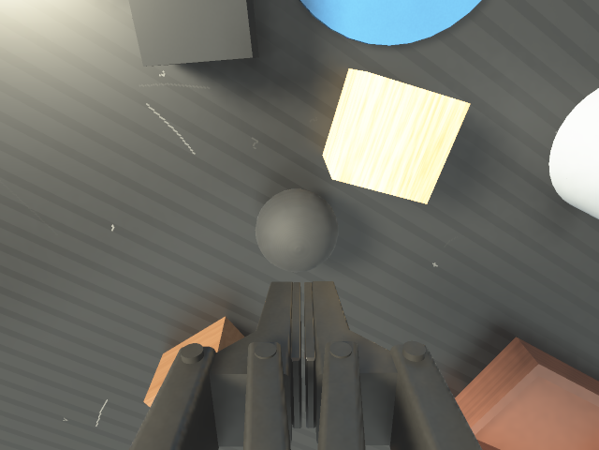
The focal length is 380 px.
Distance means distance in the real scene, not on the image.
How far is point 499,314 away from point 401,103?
6.04 inches

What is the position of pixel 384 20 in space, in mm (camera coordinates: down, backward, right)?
(-84, -157, 35)

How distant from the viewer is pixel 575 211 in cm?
20.0

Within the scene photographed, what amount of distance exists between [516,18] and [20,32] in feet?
0.679

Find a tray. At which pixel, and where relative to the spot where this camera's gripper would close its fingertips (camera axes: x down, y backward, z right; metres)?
(534, 408), offset (0.095, -0.139, 0.155)

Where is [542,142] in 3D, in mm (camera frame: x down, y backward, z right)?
(-40, -184, 117)

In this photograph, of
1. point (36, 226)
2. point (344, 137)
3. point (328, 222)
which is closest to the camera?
point (344, 137)

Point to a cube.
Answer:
(194,30)

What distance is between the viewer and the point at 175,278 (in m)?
0.207

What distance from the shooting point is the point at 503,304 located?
222mm

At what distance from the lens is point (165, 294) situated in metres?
0.211

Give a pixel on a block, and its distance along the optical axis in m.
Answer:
(391, 136), 0.141 m

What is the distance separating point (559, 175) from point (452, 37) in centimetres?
8.4

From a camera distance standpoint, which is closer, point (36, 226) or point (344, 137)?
point (344, 137)

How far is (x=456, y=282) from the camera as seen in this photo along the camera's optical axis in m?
0.214

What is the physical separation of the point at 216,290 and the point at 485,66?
0.171 metres

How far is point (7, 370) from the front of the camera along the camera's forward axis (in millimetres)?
228

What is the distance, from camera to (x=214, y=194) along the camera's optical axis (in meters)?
0.189

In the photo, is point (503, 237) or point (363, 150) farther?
point (503, 237)

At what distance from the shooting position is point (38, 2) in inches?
6.04
